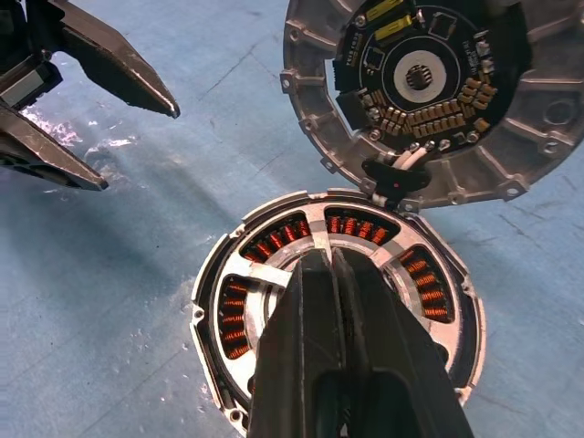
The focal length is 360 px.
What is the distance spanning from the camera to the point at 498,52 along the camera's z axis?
9.4 cm

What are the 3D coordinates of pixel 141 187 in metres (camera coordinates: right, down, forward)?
(-0.083, -0.017, 0.206)

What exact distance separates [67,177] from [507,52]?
5.87 inches

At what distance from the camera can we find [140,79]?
14.9 centimetres

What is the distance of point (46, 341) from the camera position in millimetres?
159

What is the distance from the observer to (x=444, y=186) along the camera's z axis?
0.123 meters

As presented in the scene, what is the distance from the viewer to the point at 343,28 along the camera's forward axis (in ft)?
0.364

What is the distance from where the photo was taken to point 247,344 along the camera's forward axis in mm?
123

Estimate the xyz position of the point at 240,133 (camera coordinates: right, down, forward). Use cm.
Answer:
(-2.9, -5.3, 22.7)

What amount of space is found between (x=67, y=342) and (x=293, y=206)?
118 millimetres

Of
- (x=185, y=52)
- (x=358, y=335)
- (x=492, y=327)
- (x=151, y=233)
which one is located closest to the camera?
(x=358, y=335)

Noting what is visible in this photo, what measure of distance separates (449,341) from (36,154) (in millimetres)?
152

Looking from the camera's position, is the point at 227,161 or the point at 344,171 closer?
the point at 344,171

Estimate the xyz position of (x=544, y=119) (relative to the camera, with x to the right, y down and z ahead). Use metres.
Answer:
(0.069, -0.026, 0.095)

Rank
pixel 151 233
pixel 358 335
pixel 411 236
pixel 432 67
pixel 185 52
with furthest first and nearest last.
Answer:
pixel 185 52 > pixel 151 233 > pixel 411 236 > pixel 432 67 > pixel 358 335

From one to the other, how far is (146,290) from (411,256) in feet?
0.395

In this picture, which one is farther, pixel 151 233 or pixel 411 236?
pixel 151 233

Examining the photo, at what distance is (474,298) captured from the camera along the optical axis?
0.119 meters

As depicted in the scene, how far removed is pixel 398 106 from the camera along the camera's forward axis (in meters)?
0.119

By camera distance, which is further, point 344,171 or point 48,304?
point 48,304

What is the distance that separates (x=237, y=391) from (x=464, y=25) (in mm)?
123

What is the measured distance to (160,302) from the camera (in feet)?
0.546

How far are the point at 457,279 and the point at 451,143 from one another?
0.046 m
